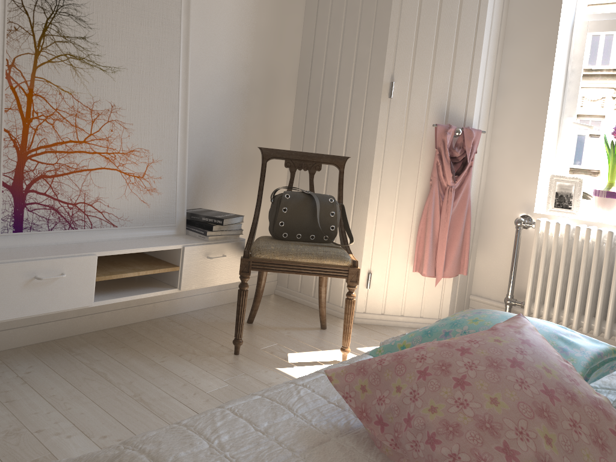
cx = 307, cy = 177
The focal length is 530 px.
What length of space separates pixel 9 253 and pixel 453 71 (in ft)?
7.31

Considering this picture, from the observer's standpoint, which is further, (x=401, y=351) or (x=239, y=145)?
(x=239, y=145)

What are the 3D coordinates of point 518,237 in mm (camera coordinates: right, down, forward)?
(1139, 323, 2867)

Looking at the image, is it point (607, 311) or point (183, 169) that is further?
point (607, 311)

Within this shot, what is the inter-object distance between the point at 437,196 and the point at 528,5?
3.96 feet

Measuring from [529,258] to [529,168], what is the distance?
50 cm

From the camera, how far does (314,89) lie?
3.11 m

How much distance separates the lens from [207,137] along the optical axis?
8.95ft

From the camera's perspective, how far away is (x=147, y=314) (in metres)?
2.57

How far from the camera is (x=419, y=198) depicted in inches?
113

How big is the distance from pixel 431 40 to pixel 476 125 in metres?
0.52

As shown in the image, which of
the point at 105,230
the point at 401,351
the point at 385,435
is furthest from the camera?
the point at 105,230

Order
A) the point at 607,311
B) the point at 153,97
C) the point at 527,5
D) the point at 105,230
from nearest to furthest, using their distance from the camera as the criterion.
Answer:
the point at 105,230
the point at 153,97
the point at 607,311
the point at 527,5

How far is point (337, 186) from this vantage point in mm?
2981

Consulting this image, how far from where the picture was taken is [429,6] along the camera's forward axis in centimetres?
280

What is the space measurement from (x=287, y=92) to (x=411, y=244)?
1.14 meters

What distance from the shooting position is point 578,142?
302 cm

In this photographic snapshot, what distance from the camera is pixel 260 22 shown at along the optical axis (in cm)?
291

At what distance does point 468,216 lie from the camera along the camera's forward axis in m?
2.88

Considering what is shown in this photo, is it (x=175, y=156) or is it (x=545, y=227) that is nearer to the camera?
(x=175, y=156)

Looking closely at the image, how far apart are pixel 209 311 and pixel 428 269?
1.17m

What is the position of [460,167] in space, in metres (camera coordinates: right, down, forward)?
(0.81, -0.05, 2.83)

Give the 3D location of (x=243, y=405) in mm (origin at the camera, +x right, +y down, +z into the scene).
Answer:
(-102, 363, 845)
